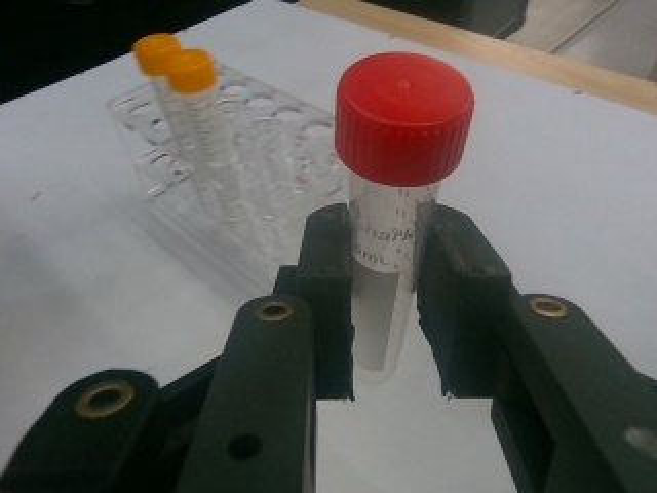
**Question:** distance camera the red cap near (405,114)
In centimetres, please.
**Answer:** Depth: 5.7 cm.

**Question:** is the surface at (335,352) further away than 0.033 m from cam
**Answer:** yes

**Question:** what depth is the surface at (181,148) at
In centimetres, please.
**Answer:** The depth is 24.0 cm.

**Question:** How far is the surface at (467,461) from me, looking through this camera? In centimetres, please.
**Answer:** 18.9 cm.

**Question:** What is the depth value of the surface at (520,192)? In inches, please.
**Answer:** 11.8 in or so.

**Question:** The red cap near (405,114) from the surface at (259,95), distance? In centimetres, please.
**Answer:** Best guess: 23.3 cm.

